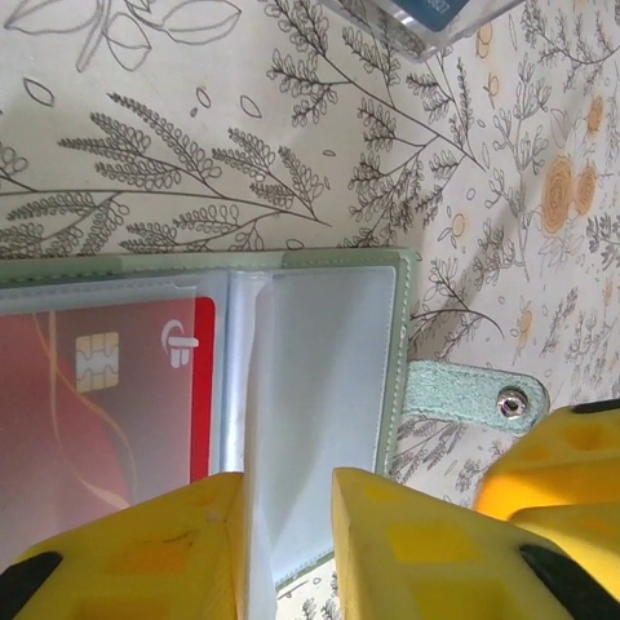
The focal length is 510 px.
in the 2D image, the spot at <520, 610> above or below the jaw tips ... Below.
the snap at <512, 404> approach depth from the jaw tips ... 74 millimetres.
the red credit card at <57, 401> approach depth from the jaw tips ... 5 millimetres.
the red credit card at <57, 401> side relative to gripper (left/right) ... Left.
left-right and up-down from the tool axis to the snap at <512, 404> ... 78 millimetres right, then 34 millimetres down.
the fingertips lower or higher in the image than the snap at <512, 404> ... Lower.
